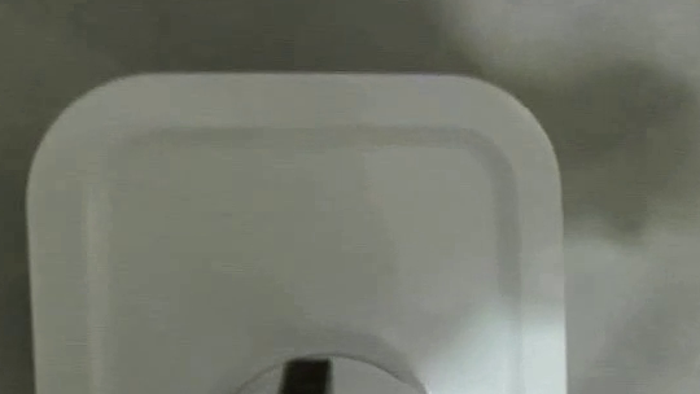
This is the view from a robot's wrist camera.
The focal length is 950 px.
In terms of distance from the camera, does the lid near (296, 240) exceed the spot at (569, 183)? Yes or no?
no

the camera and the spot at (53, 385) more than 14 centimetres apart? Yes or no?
yes

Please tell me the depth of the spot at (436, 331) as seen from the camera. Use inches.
7.6 inches

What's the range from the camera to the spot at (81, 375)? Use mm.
182 millimetres

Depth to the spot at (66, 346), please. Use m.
0.181 metres

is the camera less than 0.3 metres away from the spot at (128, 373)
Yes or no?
yes

